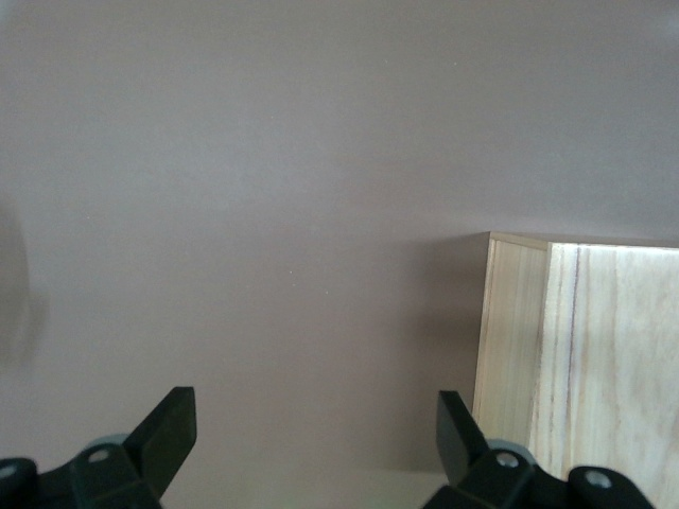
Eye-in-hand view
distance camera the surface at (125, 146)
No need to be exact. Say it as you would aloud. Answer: Sixty-four centimetres
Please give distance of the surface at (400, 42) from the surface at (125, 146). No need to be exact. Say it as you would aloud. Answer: Forty-five centimetres
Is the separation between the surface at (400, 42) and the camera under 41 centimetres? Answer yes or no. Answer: No
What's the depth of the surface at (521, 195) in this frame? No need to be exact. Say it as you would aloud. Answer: Sixty-three centimetres
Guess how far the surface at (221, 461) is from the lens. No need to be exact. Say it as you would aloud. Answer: Seventy centimetres
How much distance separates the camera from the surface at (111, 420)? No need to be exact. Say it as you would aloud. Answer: Sixty-nine centimetres
